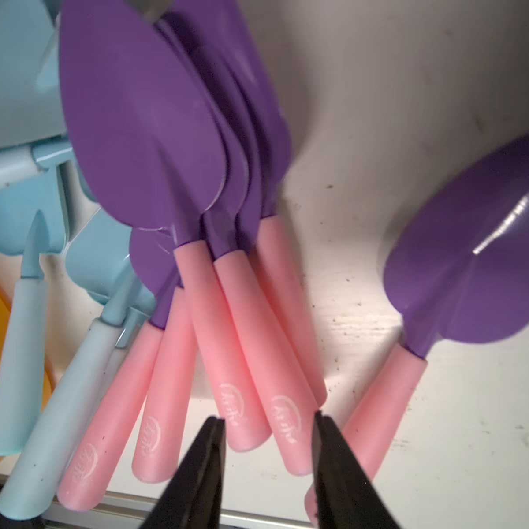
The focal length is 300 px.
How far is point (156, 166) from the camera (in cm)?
15.0
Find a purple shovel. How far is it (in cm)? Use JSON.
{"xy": [485, 252], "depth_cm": 13.9}
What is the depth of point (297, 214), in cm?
16.4
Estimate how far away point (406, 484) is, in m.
0.183
